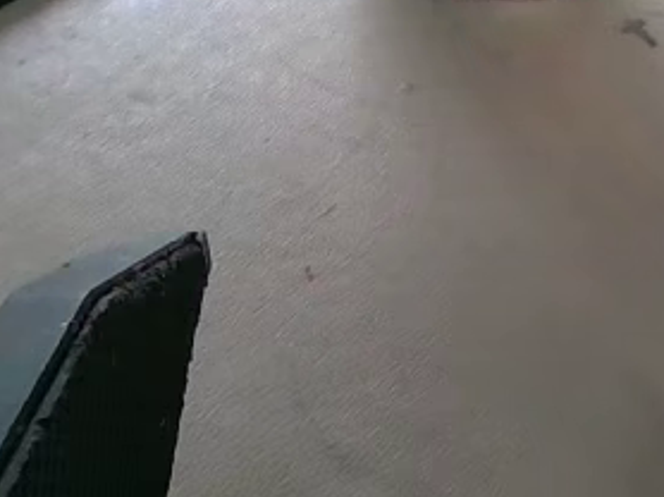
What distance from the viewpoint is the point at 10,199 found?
12.6 centimetres

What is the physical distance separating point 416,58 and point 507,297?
51 millimetres

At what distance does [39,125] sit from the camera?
0.135m

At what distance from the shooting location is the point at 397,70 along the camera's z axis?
0.155m

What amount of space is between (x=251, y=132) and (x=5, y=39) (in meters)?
0.039

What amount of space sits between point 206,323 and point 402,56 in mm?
63

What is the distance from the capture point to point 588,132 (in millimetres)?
152

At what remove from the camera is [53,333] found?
0.075 metres

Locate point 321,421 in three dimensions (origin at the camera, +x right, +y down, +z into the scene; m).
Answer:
(-0.001, 0.020, 0.111)

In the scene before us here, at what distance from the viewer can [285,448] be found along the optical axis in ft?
0.356

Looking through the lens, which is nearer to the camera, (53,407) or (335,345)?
(53,407)

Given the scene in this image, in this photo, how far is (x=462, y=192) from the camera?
0.455 ft

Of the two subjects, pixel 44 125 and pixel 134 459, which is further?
pixel 44 125

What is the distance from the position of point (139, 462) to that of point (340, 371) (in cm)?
3.5

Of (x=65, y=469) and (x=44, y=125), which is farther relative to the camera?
(x=44, y=125)

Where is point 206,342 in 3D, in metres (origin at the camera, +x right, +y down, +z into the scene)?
(-0.015, 0.011, 0.116)

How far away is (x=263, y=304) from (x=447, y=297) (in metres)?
0.024

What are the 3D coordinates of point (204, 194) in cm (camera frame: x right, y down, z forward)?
(-1.7, -0.7, 13.2)

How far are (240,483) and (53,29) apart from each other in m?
0.079

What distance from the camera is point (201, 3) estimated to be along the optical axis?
0.158 m

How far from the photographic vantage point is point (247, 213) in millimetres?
131
